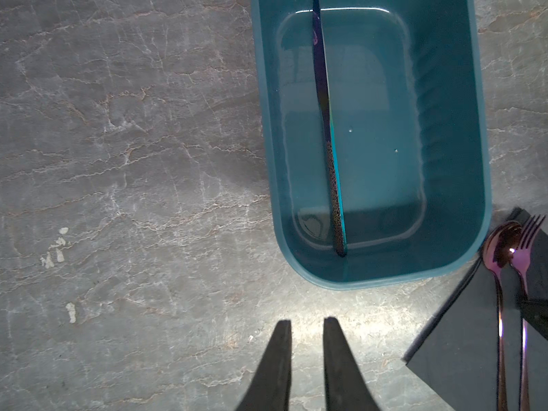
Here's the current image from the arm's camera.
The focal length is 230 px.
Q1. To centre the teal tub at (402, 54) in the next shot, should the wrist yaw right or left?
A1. Right.

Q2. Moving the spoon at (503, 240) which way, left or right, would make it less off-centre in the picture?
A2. Left.

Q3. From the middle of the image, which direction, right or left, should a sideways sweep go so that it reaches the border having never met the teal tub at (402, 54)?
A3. Left.

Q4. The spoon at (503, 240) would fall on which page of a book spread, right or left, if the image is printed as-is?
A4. Right.

